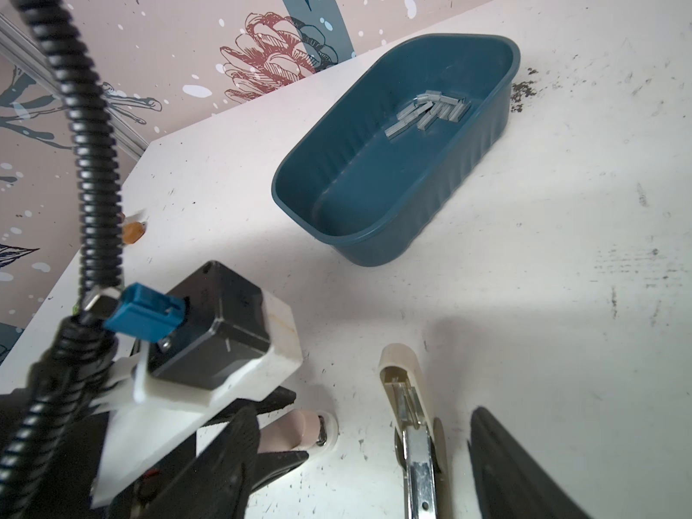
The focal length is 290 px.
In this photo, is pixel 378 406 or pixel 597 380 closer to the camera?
pixel 597 380

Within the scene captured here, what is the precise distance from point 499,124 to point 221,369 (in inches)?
11.44

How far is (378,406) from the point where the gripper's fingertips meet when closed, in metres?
0.138

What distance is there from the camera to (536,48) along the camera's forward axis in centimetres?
32.4

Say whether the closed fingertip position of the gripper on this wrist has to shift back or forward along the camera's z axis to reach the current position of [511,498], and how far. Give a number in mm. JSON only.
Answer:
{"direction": "back", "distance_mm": 27}

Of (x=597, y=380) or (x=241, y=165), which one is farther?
(x=241, y=165)

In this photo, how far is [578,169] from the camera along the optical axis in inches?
9.20

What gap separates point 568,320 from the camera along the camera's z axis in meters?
0.189

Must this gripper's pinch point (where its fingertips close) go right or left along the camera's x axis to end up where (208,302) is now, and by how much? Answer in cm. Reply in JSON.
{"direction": "left", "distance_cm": 4.9}

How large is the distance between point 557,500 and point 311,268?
10.81 inches

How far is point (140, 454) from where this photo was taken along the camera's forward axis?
0.117 metres

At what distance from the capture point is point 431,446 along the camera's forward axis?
17.5 cm

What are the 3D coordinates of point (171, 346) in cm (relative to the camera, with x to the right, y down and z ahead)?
(-5.5, 2.6, 9.7)

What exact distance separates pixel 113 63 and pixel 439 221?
0.776 meters

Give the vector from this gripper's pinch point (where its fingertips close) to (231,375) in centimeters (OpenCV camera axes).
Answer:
(-4.5, -1.1, 1.0)

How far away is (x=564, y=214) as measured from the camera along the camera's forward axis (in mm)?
222

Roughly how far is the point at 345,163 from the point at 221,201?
0.228 metres

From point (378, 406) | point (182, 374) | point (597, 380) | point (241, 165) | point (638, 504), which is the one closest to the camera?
point (182, 374)

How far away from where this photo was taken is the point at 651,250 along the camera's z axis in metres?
0.185

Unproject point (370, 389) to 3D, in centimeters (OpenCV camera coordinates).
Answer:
(2.0, 9.5, 22.9)

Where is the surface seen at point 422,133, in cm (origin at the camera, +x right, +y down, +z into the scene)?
(9.1, -13.9, 33.7)

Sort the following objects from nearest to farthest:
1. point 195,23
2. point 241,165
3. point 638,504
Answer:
point 638,504, point 241,165, point 195,23

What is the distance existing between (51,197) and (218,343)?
83.5 cm

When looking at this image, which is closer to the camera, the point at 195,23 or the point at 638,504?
the point at 638,504

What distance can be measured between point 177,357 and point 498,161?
0.965 feet

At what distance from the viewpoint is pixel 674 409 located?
14.8 centimetres

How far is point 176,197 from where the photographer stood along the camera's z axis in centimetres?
55.1
